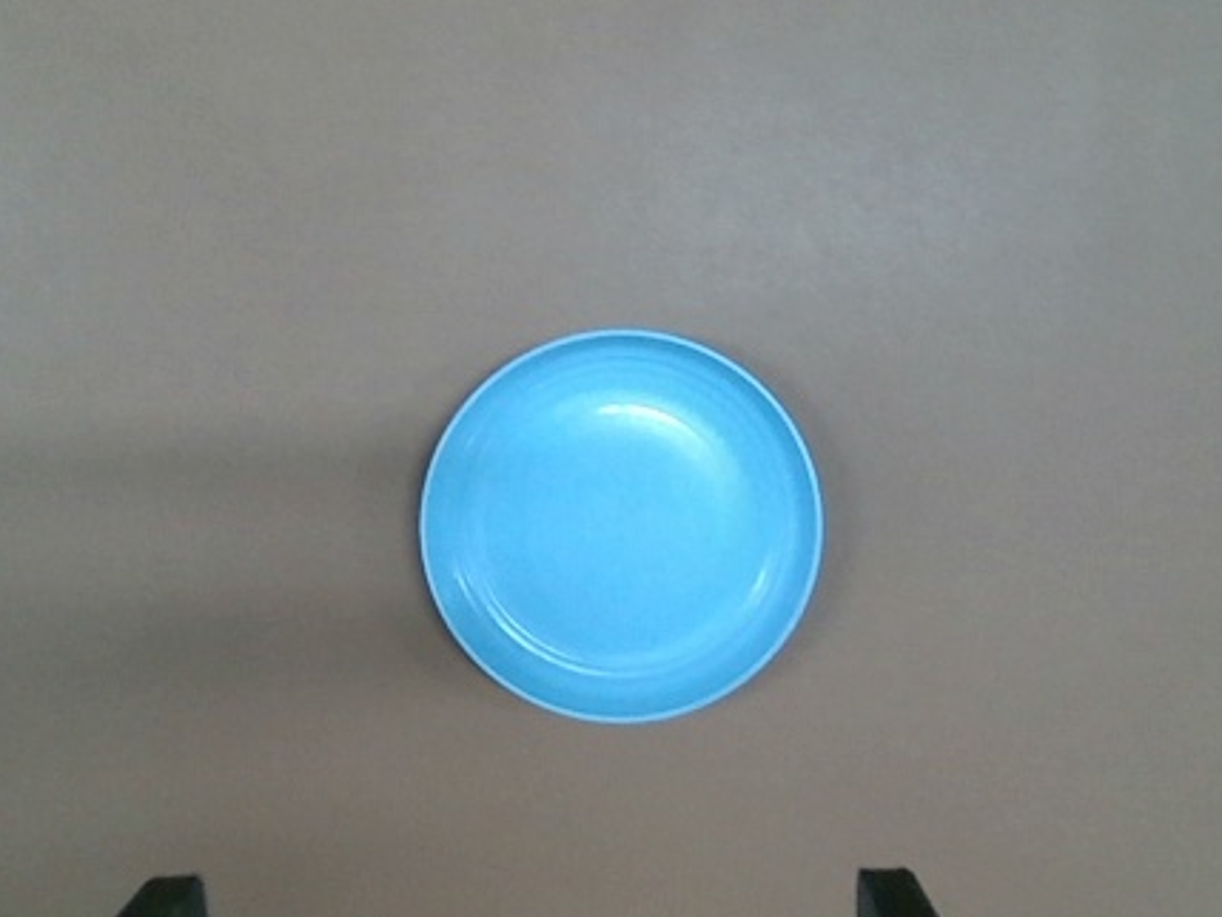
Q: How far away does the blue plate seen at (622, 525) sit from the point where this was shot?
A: 22.3 inches.
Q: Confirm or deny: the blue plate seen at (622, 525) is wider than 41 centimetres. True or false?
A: false
